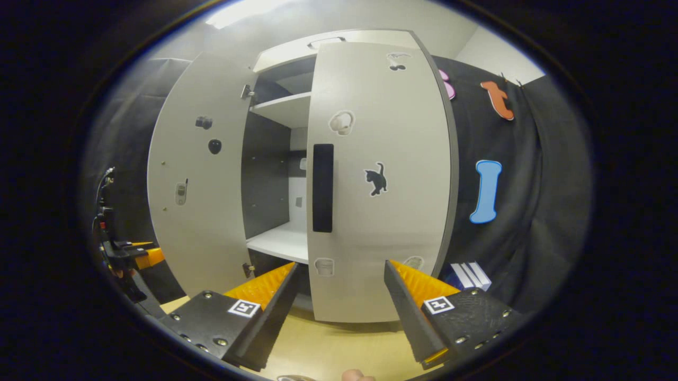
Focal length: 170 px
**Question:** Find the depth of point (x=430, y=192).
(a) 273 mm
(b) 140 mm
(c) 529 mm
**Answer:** a

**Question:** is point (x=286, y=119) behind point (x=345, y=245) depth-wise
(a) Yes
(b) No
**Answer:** a

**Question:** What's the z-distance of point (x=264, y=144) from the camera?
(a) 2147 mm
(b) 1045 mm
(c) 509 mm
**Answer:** c

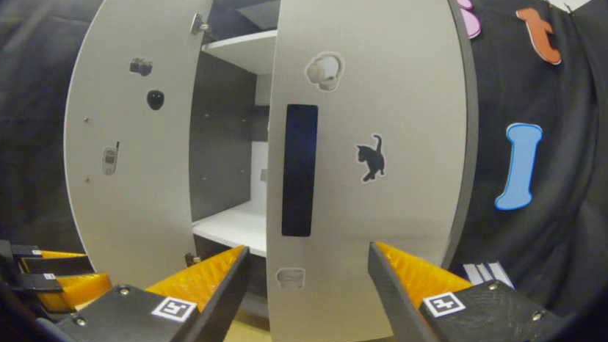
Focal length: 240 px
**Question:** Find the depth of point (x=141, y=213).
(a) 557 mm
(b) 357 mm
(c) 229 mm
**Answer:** b

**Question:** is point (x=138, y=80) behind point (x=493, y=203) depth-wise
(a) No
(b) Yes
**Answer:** a

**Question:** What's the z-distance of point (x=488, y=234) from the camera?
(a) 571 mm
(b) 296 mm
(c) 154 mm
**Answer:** a

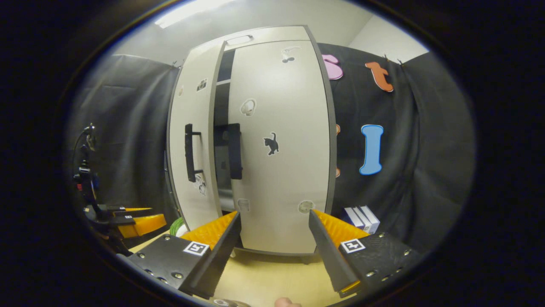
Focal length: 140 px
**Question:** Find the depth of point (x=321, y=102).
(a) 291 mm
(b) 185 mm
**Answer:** a

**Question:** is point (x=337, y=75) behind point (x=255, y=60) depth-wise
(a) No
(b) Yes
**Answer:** b

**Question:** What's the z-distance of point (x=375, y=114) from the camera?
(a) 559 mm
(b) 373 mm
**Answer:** a

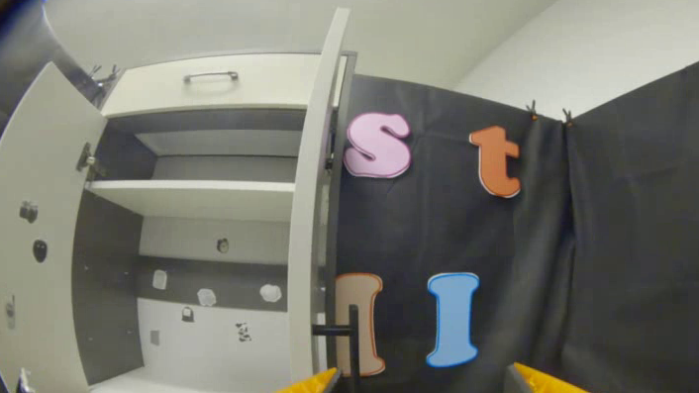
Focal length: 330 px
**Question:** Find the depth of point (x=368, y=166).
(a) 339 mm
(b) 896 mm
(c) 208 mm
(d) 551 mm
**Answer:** b

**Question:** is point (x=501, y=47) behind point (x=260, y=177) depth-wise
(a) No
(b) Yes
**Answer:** b

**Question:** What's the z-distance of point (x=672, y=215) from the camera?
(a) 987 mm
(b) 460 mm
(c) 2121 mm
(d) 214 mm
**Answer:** b

